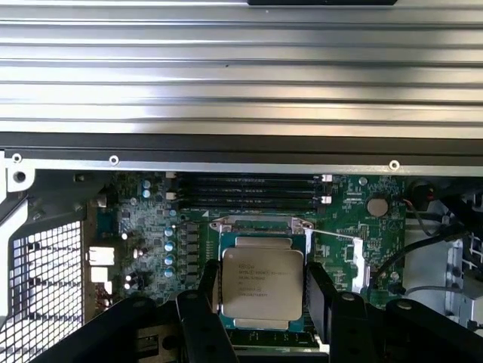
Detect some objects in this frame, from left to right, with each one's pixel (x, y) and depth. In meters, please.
metal mesh grille: [45, 277]; 0.323 m
green motherboard: [160, 222]; 0.301 m
white plastic connector: [170, 196]; 0.279 m
black RAM slot: [192, 206]; 0.296 m
black RAM slot: [195, 175]; 0.293 m
black RAM slot: [276, 187]; 0.293 m
metal CPU socket bracket: [294, 225]; 0.293 m
black cable: [425, 216]; 0.311 m
black cable: [450, 232]; 0.250 m
black cable: [454, 290]; 0.296 m

